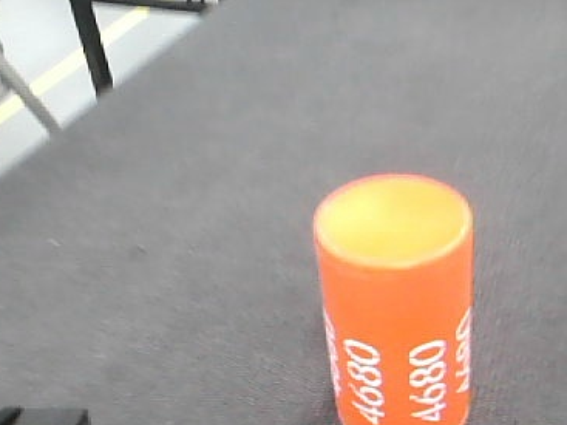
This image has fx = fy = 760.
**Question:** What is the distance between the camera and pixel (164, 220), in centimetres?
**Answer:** Maybe 34.3 cm.

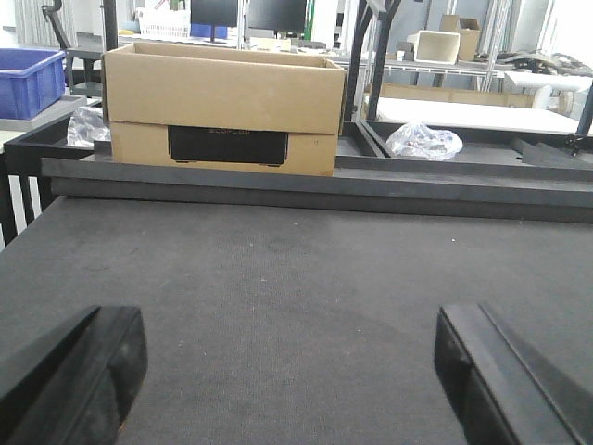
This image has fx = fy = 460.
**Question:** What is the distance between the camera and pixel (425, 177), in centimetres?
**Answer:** Maybe 119.7 cm.

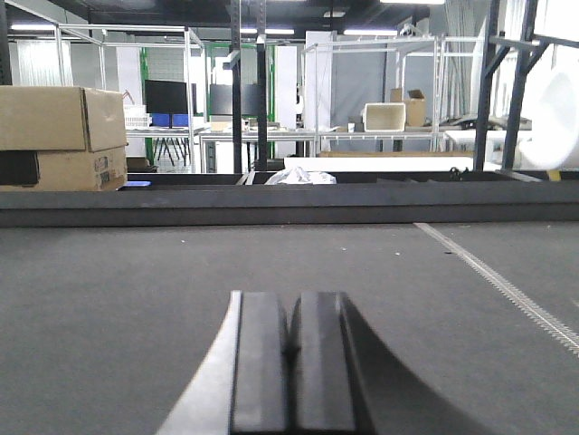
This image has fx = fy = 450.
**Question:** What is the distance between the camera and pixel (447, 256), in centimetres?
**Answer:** Maybe 75.2 cm.

